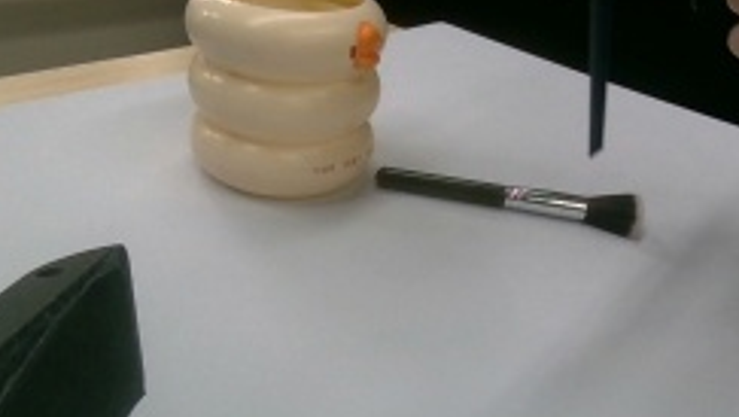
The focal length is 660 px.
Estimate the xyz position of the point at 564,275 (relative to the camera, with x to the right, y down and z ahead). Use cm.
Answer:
(9.6, 3.3, 32.2)

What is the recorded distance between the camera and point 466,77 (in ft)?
1.834

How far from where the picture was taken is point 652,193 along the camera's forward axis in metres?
0.410

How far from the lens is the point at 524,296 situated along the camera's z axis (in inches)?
11.96

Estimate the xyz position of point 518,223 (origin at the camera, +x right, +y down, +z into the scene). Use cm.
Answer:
(8.2, 0.9, 36.2)

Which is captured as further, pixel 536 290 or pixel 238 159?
pixel 238 159

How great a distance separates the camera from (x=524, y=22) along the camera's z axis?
1163mm

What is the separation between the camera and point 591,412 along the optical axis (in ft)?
0.808

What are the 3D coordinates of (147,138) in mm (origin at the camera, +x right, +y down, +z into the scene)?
(-133, -42, 401)

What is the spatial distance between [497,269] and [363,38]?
0.129m

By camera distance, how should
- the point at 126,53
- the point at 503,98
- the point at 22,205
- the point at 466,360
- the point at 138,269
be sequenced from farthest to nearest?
1. the point at 126,53
2. the point at 503,98
3. the point at 22,205
4. the point at 138,269
5. the point at 466,360

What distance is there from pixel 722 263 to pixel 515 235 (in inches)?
4.46

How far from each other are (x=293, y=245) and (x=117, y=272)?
0.794ft

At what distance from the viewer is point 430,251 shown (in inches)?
12.95

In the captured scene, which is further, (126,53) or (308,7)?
(126,53)

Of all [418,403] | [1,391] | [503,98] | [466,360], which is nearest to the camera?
[1,391]

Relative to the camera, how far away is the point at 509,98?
52.8cm

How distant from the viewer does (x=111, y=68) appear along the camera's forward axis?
0.545m

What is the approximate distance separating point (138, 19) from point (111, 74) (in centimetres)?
126.1

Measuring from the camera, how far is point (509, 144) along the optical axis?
45.0cm

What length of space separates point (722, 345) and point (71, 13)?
1603mm

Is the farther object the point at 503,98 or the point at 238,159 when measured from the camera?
the point at 503,98

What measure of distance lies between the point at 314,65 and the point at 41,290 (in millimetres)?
255
